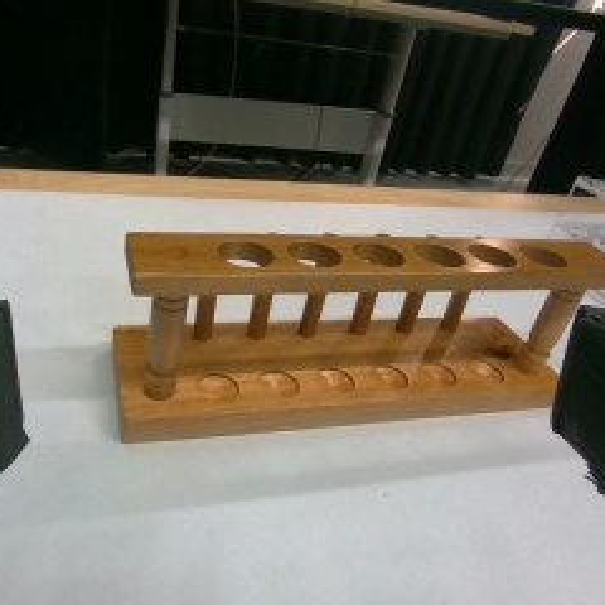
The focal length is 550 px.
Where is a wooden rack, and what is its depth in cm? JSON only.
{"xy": [218, 379], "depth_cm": 26.0}
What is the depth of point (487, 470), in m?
0.257
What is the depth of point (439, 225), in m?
0.500
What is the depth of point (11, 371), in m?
0.083
